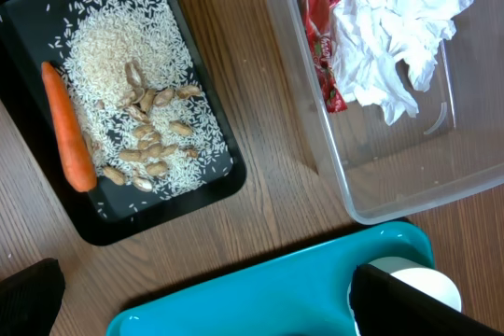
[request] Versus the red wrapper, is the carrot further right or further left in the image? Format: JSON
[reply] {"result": "left"}
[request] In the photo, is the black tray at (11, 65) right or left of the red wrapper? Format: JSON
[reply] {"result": "left"}
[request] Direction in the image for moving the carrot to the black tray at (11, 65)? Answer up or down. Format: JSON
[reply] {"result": "up"}
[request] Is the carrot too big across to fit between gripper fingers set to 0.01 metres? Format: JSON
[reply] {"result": true}
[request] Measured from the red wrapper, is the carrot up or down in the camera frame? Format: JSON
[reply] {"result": "down"}
